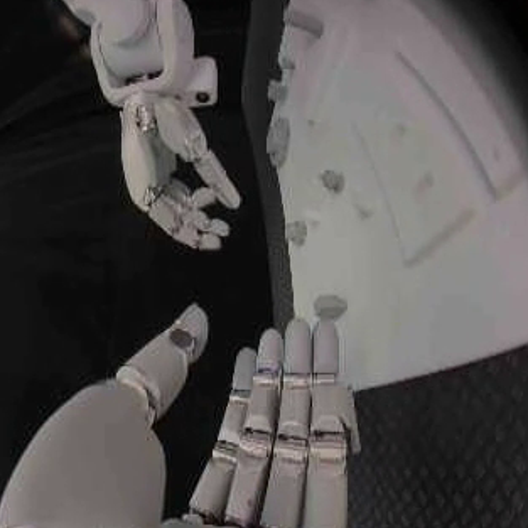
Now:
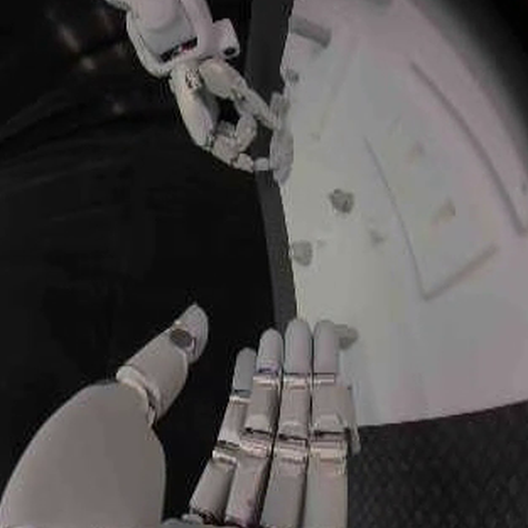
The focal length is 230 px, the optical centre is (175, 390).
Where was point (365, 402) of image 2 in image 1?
[355, 366]
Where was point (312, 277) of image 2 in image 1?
[307, 255]
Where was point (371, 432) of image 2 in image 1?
[361, 397]
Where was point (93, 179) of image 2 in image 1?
[94, 165]
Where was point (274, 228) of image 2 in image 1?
[272, 211]
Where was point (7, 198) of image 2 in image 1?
[8, 185]
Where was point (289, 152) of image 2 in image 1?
[285, 137]
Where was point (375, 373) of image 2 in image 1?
[363, 339]
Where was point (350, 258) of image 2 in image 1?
[340, 235]
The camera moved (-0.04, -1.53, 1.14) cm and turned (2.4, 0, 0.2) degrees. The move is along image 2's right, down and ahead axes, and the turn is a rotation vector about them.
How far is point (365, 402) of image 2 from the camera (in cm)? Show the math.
Same point in image 1: (355, 366)
Lens distortion: too large to triangulate
Estimated depth ≈ 13.3 cm
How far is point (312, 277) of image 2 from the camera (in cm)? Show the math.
Same point in image 1: (307, 255)
Lens distortion: too large to triangulate
Estimated depth ≈ 20.5 cm
